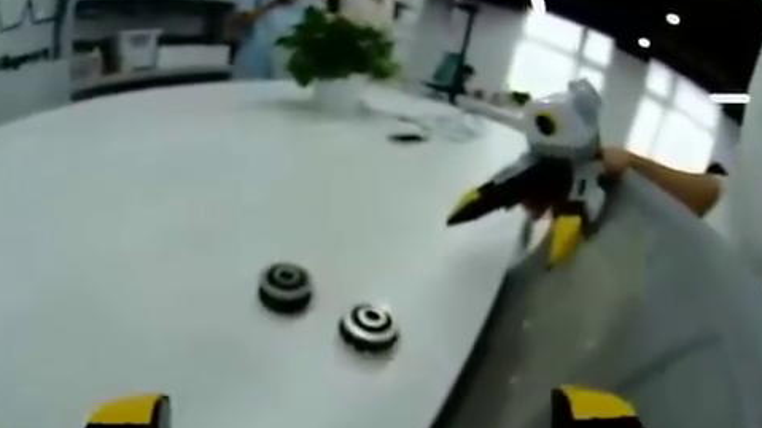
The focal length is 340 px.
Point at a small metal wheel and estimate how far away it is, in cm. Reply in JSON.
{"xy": [285, 287], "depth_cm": 24.9}
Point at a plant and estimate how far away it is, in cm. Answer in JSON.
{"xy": [331, 46], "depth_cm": 80.4}
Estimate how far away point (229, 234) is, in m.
0.326
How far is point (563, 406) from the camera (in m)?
0.082
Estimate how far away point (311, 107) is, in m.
0.962
